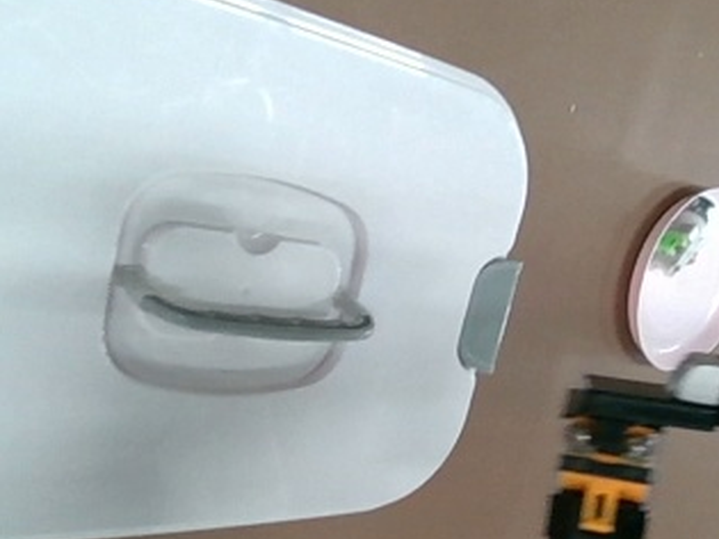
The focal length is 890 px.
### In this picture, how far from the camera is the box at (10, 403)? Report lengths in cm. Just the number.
34.4

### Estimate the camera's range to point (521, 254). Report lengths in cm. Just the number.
70.5

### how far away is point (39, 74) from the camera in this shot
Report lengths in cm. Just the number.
32.0

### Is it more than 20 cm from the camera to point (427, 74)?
yes

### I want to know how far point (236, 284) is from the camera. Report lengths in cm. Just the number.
39.1

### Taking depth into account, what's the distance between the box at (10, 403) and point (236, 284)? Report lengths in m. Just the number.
0.104

